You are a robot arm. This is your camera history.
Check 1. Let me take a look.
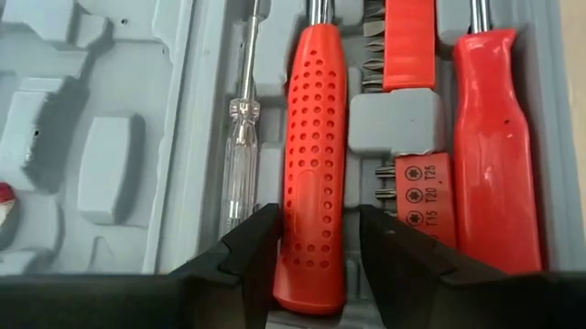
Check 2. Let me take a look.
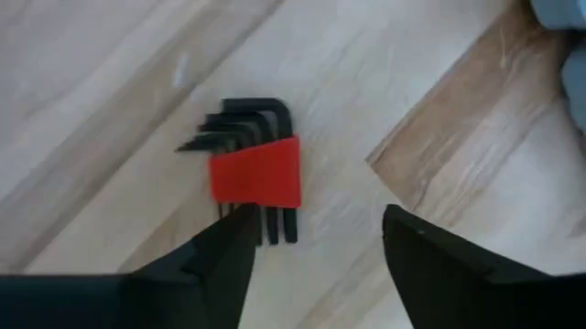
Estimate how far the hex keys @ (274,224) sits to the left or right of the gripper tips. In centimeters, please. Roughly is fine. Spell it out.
Left two centimetres
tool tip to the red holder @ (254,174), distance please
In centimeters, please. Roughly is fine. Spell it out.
Three centimetres
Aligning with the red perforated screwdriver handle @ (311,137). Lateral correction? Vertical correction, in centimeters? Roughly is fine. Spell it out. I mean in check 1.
Left zero centimetres and up three centimetres
